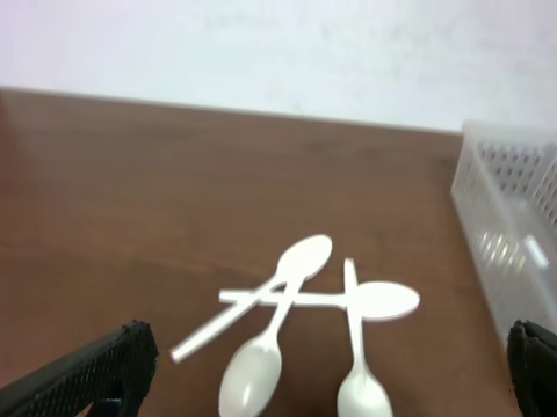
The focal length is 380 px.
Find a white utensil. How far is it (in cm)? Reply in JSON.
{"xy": [305, 256], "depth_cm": 35.0}
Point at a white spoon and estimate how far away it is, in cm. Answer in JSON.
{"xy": [388, 300], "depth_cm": 32.0}
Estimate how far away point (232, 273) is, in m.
0.34
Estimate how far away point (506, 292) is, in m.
0.31
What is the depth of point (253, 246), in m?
0.37
